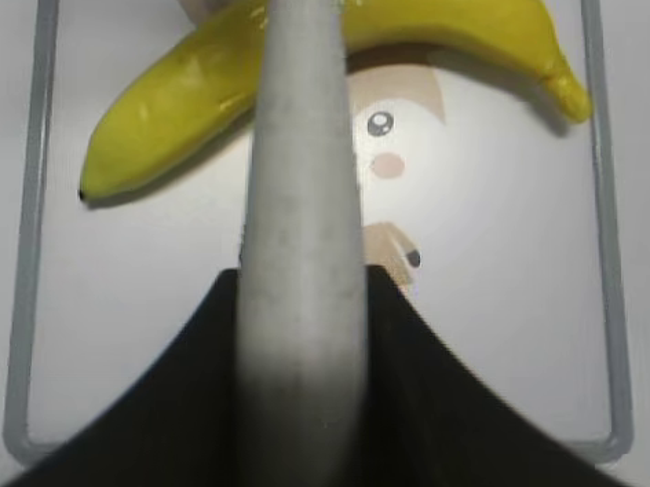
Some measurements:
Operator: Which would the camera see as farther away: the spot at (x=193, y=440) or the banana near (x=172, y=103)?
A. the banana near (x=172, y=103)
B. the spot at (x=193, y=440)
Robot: A.
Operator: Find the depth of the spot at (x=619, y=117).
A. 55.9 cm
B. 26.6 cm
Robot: B.
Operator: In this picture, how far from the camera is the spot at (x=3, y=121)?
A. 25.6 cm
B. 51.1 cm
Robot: A.
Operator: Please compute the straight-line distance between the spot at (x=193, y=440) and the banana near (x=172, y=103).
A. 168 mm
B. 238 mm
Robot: A.
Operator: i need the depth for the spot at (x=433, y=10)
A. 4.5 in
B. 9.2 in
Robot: B.
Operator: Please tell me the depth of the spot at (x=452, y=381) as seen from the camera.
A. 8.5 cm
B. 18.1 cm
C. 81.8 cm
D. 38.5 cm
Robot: A.
